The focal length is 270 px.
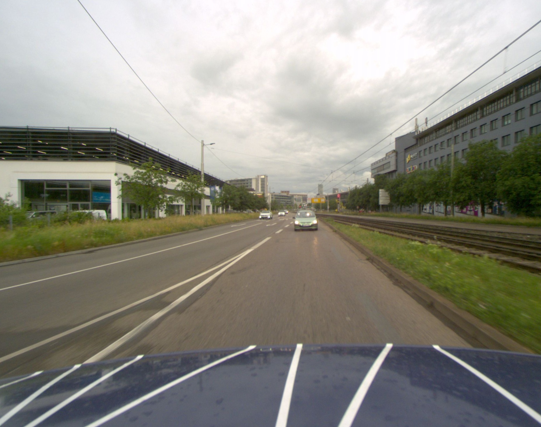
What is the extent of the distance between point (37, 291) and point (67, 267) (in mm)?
3444

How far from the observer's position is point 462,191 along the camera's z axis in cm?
3181

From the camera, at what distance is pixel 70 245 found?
12.8 m

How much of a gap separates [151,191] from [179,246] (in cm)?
1084

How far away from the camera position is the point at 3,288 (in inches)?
296

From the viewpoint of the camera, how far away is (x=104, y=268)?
9287 mm

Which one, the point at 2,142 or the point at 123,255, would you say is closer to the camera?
the point at 123,255

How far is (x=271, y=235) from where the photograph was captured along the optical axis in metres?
17.3

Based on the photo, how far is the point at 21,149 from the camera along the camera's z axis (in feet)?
155

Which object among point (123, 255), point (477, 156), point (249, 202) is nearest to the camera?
point (123, 255)

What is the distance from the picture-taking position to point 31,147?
4694cm

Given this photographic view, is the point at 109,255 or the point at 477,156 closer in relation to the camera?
the point at 109,255

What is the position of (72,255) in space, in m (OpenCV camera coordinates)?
(-8.35, 1.81, 12.54)

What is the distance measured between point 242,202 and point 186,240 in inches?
1768

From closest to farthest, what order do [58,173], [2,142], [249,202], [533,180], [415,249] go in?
[415,249], [533,180], [58,173], [2,142], [249,202]

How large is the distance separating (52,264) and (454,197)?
136 ft

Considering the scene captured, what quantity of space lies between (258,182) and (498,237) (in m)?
68.4

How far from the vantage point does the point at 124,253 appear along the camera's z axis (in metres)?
12.9

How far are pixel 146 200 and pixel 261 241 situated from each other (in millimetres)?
12946

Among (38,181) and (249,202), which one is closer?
(38,181)

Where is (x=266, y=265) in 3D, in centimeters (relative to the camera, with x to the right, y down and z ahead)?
(-4, 159, 813)

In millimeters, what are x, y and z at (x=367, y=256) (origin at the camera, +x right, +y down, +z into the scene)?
(3014, 1324, 7817)

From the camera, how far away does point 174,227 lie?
2240cm
